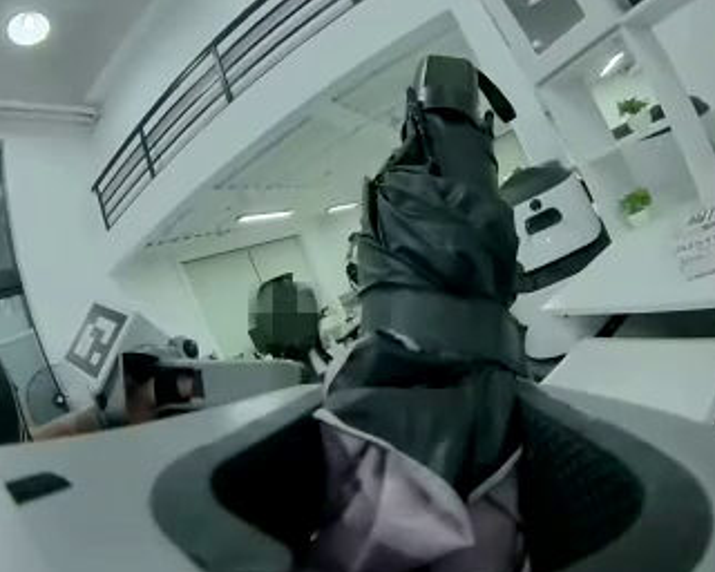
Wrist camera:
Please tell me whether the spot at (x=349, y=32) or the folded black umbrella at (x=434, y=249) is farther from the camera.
Farther: the spot at (x=349, y=32)

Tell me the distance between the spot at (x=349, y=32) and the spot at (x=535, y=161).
About 1696 mm, straight-line.

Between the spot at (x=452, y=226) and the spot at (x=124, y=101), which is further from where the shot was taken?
The more distant is the spot at (x=124, y=101).

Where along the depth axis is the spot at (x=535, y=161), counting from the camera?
About 1894 mm.

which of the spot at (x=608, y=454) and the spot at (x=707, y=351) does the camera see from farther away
The spot at (x=707, y=351), I'd say.

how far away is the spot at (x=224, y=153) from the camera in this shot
Estimated at 2938 mm.

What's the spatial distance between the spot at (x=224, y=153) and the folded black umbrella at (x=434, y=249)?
Around 3326 mm, point to point.

